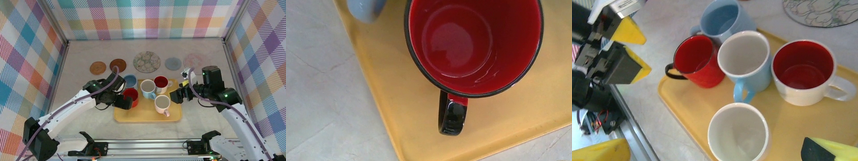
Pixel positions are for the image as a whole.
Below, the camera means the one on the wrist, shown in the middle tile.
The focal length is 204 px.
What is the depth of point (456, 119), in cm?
13.8
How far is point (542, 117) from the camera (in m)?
0.230
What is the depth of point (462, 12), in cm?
19.4
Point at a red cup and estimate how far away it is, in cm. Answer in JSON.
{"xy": [474, 29], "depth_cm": 19.9}
